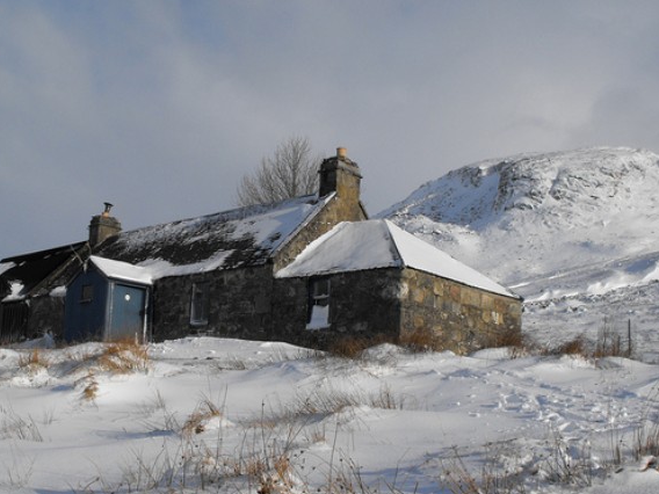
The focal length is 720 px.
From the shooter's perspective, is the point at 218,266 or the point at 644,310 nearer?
the point at 218,266

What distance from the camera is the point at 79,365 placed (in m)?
10.4

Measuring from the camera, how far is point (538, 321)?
89.3ft

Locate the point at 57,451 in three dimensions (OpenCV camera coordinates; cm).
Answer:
(-230, 173, 603)

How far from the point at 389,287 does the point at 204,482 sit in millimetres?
13562

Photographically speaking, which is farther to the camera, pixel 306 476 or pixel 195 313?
pixel 195 313

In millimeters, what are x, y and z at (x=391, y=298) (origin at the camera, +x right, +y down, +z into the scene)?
(1536, 1281, 17876)

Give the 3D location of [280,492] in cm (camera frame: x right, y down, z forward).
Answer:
(-28, 141, 412)

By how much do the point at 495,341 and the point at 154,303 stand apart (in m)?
10.3

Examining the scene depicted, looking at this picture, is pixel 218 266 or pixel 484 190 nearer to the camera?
pixel 218 266

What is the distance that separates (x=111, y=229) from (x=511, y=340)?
57.6 ft

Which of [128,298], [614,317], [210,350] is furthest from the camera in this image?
[614,317]

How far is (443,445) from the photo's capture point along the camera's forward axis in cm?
566

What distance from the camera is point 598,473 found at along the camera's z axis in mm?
4409

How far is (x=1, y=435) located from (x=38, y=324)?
61.1 ft

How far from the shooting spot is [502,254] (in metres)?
55.8

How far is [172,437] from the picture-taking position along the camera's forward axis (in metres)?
6.42

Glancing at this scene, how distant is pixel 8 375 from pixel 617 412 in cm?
810

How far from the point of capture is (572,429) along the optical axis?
616cm

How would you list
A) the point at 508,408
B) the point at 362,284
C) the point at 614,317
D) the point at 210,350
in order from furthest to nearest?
the point at 614,317
the point at 362,284
the point at 210,350
the point at 508,408

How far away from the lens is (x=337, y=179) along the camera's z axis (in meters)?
22.6

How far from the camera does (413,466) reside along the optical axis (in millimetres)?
4957

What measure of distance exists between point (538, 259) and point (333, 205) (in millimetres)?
33942
